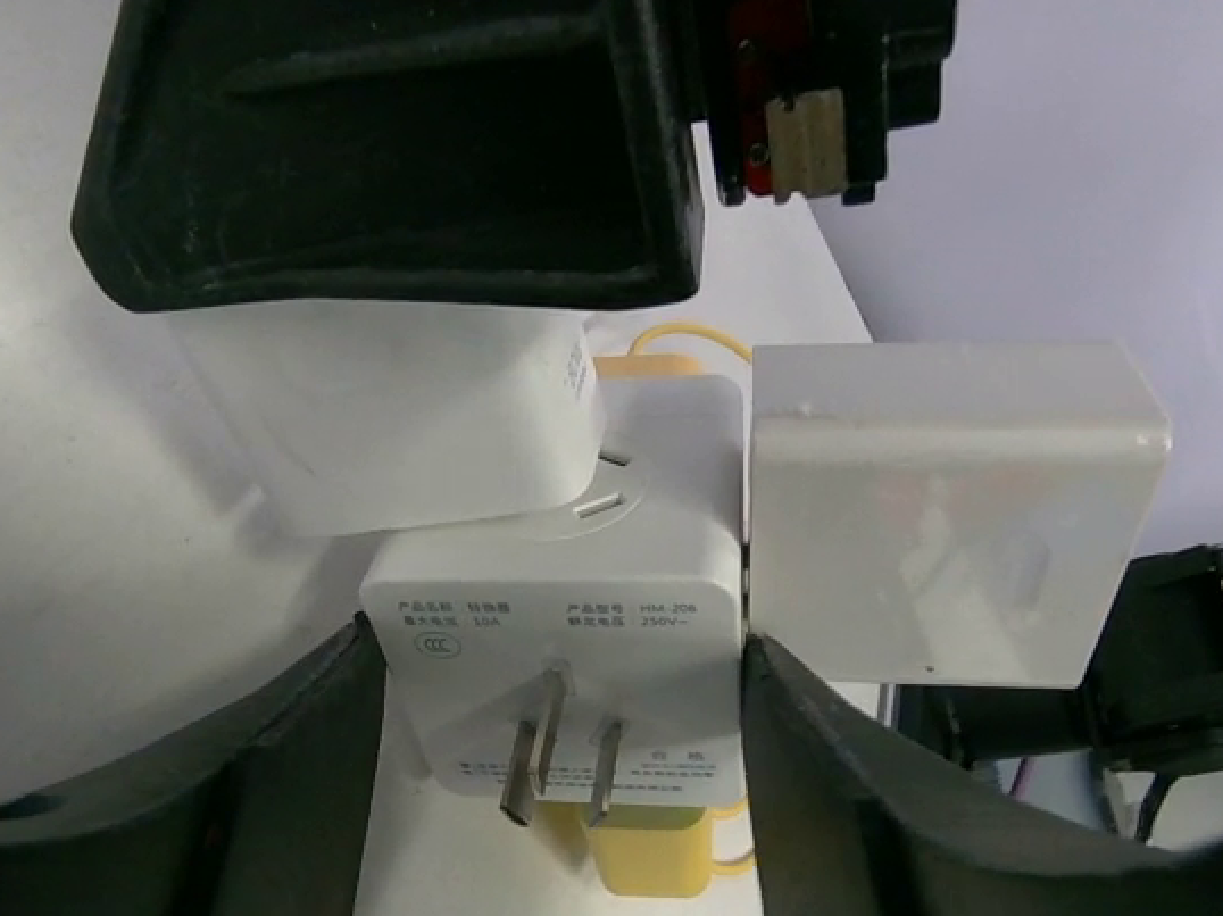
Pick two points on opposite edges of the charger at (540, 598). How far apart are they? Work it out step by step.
Physical size ≈ 5.8 cm
Endpoints: (362, 598), (742, 598)
Size in the image = 742 - 362 = 380 px
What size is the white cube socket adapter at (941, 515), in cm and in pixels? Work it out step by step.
Physical size ≈ 5.2 cm
Endpoints: (751, 515), (1144, 515)
Size in the image = 1144 - 751 = 393 px
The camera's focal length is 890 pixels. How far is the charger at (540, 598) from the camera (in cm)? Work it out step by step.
Distance = focal length · physical size / size in the image = 890 · 5.8 / 380 = 13.6 cm
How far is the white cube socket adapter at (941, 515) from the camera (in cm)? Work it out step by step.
Distance = focal length · physical size / size in the image = 890 · 5.2 / 393 = 11.8 cm
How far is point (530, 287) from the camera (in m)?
0.089
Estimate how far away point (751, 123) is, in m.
0.082
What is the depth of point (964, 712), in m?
0.425
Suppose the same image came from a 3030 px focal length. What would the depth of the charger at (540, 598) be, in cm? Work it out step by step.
Distance = focal length · physical size / size in the image = 3030 · 5.8 / 380 = 46.2 cm
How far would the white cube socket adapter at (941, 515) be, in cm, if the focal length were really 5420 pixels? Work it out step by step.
Distance = focal length · physical size / size in the image = 5420 · 5.2 / 393 = 71.7 cm
